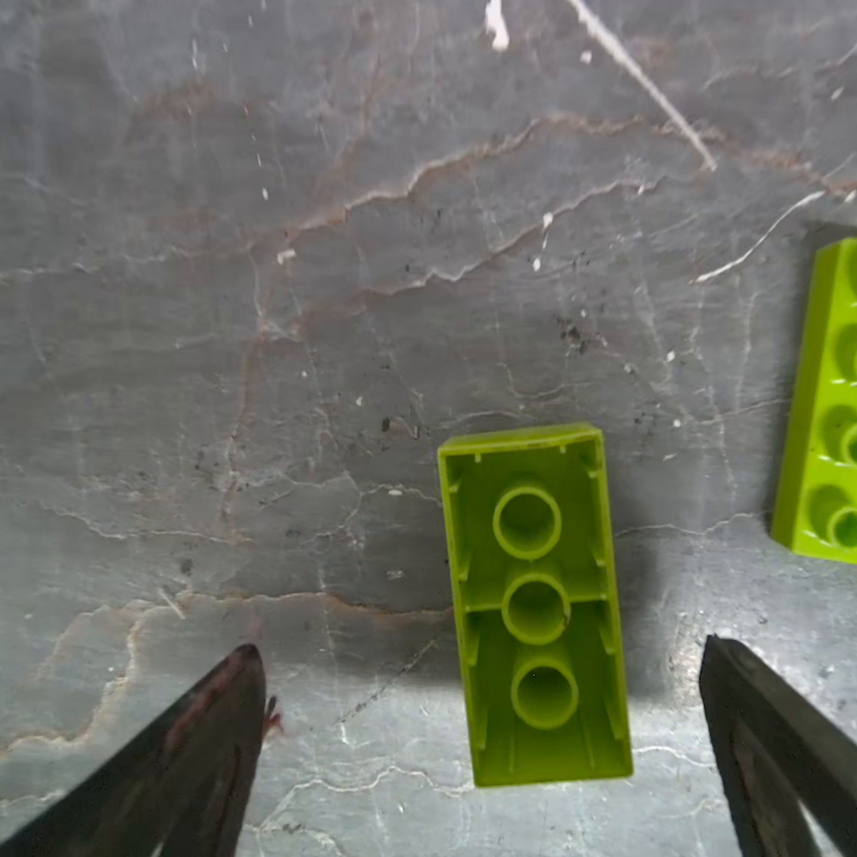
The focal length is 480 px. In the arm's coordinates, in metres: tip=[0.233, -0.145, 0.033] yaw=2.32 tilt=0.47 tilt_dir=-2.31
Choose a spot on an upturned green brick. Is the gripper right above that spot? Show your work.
Upturned green brick: pixel (534, 608)
Spot straight below the gripper: (485, 677)
Error right in the picture ≈ 0.009 m
Error up in the picture ≈ 0.012 m
Picture right, in the arm's axes = (cos(yaw), sin(yaw)) = (cos(2.32), sin(2.32)) = (-0.681, 0.732)
Picture up, in the arm's axes = (-sin(yaw), cos(yaw)) = (-0.732, -0.681)
Move = error right · picture right + error up · picture up = 0.009 · (-0.681, 0.732) + 0.012 · (-0.732, -0.681) = (-0.015, -0.002) m
New position = tip + move = (0.233, -0.145) + (-0.015, -0.002) = (0.218, -0.147) m
Length of the move = √((-0.015)² + (-0.002)²) = 0.015 m
Lined up (within 0.02 m)? 0.015 < 0.02, so yes
